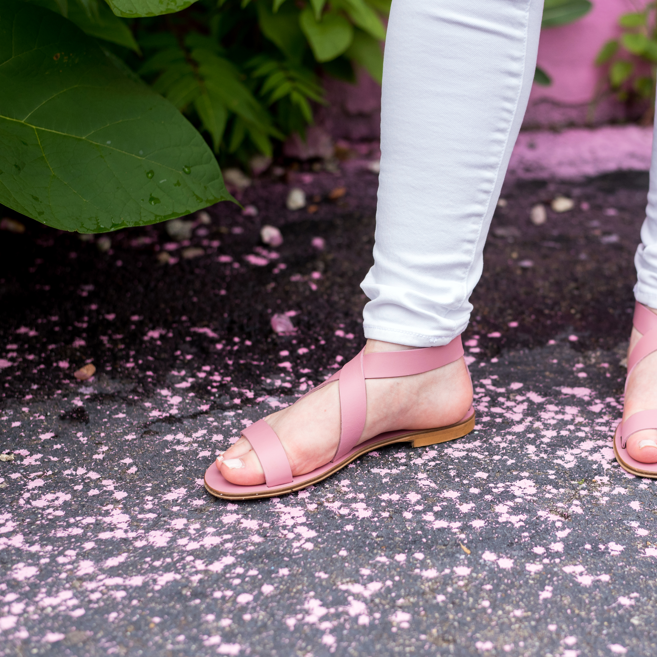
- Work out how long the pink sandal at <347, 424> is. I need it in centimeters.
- 24.1 cm
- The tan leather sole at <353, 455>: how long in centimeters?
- 24.6 cm
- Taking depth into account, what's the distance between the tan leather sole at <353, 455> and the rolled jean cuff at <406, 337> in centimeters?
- 11.6 cm
